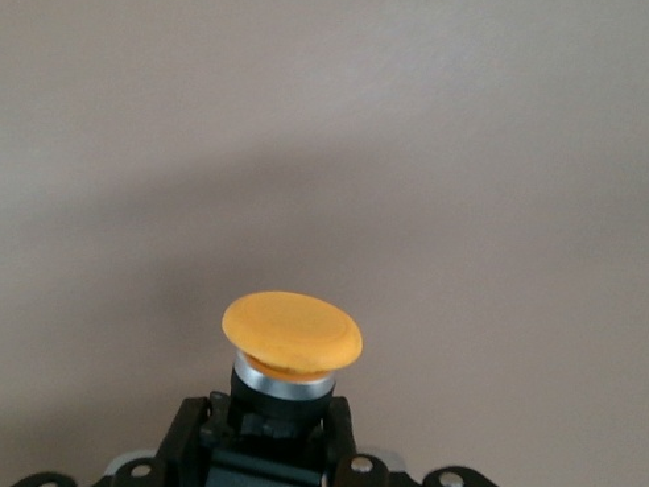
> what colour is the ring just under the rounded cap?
The ring is silver.
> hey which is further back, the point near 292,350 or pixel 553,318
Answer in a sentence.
Of the point near 292,350 and pixel 553,318, the more distant from the viewpoint is pixel 553,318.
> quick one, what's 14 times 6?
14 times 6 is 84.
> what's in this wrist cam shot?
A rounded yellow-orange cap with a silver ring on a black base sits among black gripper parts, in front of a plain greyish-beige surface.
